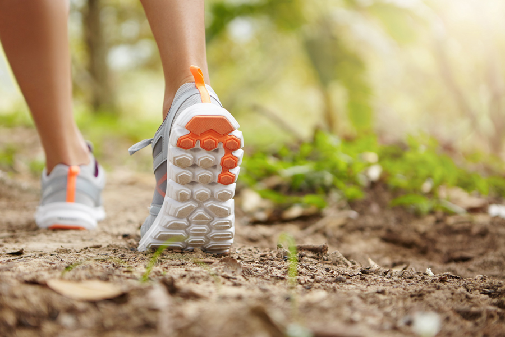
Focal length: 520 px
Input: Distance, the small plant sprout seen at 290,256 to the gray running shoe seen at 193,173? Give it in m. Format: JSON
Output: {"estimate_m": 0.143}
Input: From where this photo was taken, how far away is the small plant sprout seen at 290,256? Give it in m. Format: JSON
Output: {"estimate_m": 0.572}
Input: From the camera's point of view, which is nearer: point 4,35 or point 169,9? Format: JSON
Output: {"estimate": "point 169,9"}
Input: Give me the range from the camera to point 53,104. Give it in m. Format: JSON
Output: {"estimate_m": 0.721}
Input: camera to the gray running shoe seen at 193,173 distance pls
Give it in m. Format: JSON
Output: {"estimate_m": 0.533}
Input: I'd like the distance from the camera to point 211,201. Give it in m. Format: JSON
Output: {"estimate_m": 0.548}
